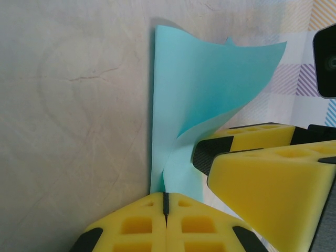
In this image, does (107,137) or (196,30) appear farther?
(196,30)

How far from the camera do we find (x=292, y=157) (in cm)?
7.8

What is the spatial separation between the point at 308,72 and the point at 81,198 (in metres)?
0.671

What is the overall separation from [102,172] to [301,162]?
65 millimetres

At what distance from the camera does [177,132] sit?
99 millimetres

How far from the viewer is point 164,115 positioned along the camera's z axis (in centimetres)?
8.9

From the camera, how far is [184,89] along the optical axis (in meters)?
0.096

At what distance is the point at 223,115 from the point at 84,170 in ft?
0.300

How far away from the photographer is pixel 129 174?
0.260ft

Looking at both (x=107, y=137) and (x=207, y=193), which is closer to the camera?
(x=107, y=137)

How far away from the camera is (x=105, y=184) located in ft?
0.232

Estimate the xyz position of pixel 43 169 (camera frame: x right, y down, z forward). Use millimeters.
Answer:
(-32, 11, 53)

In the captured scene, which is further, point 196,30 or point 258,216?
point 196,30

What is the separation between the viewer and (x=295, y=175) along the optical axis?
0.066m

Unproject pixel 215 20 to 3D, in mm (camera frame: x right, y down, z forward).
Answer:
(28, -59, 114)

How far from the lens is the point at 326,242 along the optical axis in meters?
0.065

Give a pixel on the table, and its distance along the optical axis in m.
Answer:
(120, 105), 0.070 m

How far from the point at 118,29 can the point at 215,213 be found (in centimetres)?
6.8
